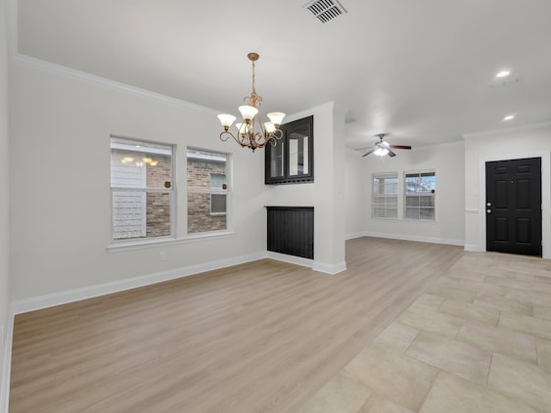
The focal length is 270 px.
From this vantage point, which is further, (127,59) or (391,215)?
(391,215)

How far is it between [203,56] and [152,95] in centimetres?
141

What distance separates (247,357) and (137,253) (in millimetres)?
2525

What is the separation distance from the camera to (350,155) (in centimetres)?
829

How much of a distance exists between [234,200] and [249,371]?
11.3ft

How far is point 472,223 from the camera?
6070 mm

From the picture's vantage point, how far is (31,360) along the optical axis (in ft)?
7.19

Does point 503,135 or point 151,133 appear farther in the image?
point 503,135

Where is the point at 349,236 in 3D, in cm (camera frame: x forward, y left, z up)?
(828, -233, -92)

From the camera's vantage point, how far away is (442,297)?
10.7 feet

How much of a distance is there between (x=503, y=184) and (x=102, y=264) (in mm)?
7561

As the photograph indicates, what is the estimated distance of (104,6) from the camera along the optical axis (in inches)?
91.0

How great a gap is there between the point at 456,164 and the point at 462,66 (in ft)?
15.7

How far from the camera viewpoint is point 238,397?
5.59 ft

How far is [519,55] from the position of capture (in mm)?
2821

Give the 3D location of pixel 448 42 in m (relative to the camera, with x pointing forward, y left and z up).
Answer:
(2.62, -1.75, 1.65)

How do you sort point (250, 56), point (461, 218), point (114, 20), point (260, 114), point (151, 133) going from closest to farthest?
point (114, 20) → point (250, 56) → point (151, 133) → point (260, 114) → point (461, 218)

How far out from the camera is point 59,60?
317cm

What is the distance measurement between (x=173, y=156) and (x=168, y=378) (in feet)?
10.7

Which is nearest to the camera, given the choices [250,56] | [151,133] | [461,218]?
[250,56]

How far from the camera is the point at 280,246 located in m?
5.38

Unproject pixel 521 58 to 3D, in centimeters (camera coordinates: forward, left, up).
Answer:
(288, -276, 167)

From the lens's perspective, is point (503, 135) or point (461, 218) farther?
point (461, 218)
